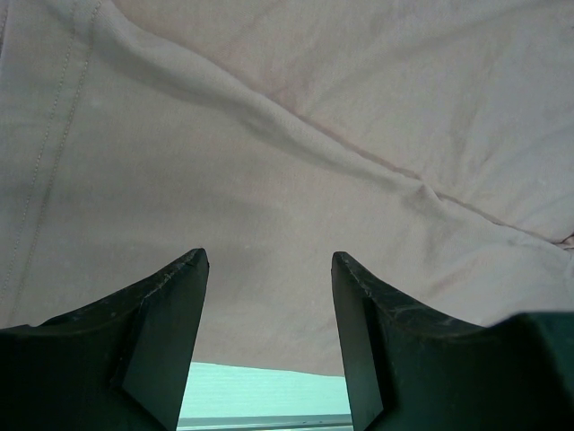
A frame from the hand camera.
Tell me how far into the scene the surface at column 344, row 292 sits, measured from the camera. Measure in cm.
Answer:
11.7 cm
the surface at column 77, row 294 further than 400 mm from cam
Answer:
no
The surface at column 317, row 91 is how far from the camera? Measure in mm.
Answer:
179 mm
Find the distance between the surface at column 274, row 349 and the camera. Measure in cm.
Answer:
24.2 cm
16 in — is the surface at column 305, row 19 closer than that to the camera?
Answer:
yes
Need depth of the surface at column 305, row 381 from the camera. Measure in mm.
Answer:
267 mm
